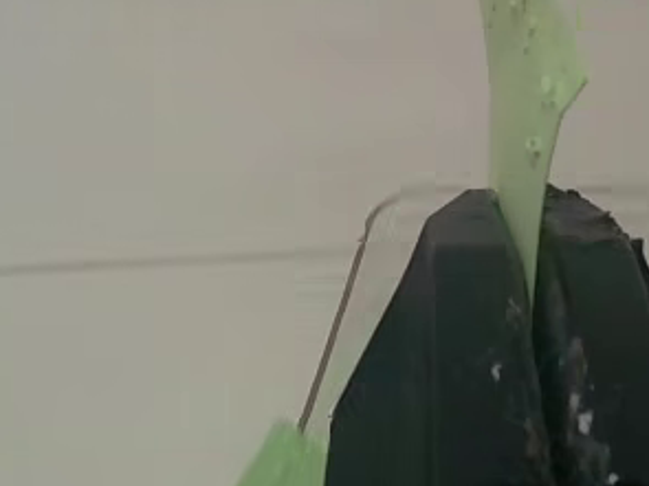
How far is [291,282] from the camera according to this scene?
30.9cm

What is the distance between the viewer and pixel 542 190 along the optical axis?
0.268ft

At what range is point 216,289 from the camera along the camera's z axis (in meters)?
0.316

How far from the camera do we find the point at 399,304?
0.248 ft
